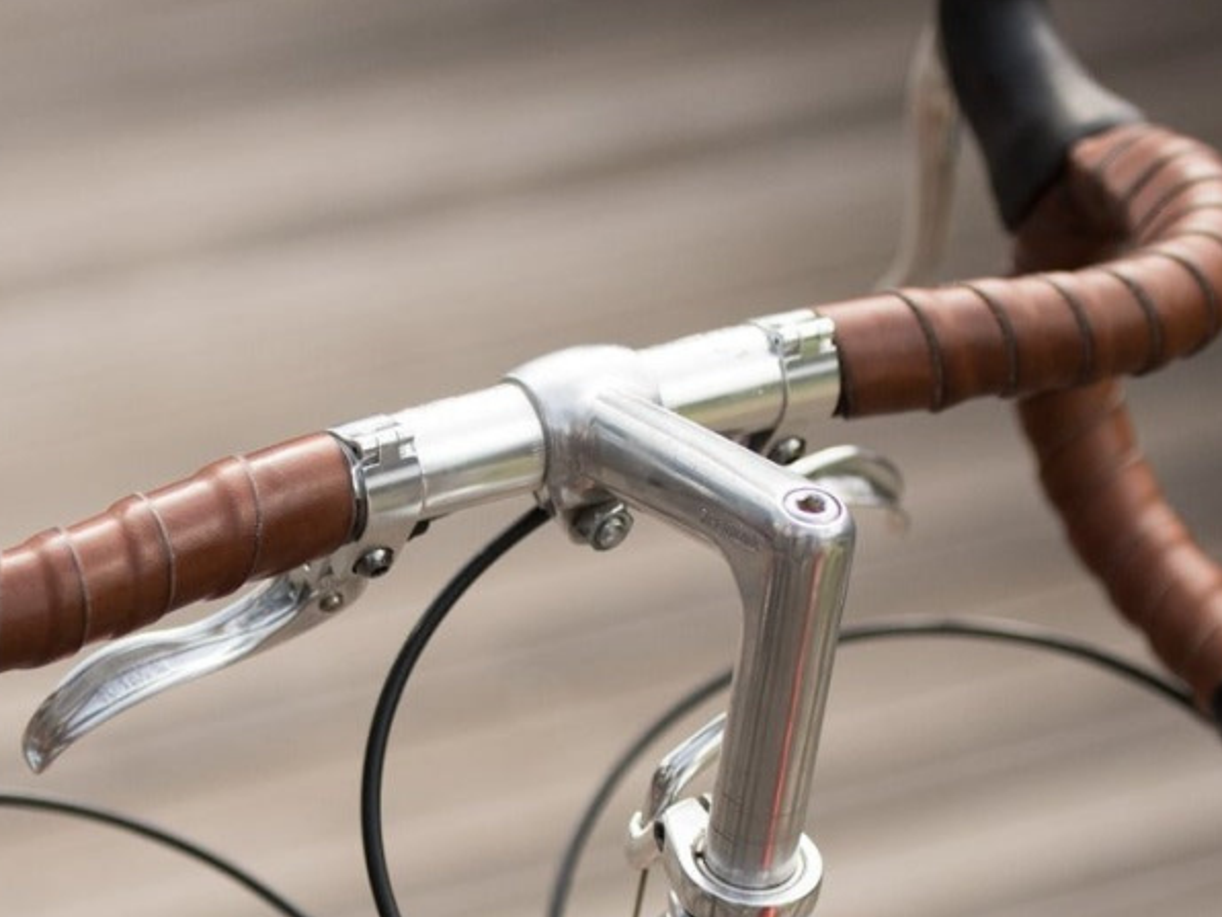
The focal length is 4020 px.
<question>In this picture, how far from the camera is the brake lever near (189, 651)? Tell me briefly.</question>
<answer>87 centimeters.</answer>
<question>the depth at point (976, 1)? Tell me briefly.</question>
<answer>104 centimeters.</answer>
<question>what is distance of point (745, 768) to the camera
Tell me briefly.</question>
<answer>It's roughly 87 centimeters from the lens.</answer>
